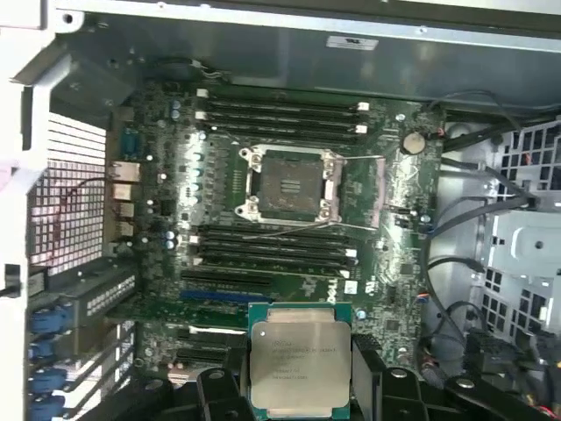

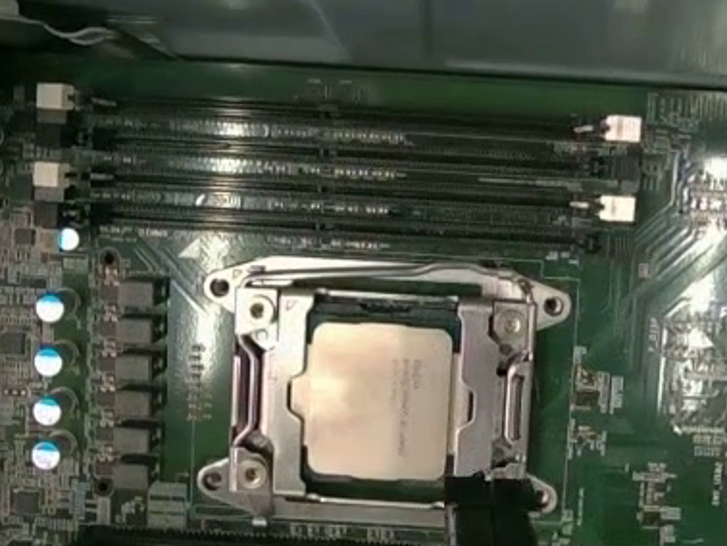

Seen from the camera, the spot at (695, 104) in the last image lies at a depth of 0.20 m.
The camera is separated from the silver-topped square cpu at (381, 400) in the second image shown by 0.22 m.
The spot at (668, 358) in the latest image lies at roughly 0.21 m from the camera.
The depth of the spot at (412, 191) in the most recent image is 0.21 m.
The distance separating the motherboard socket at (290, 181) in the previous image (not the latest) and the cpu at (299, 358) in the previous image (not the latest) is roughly 0.21 m.
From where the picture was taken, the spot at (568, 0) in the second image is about 0.13 m away.
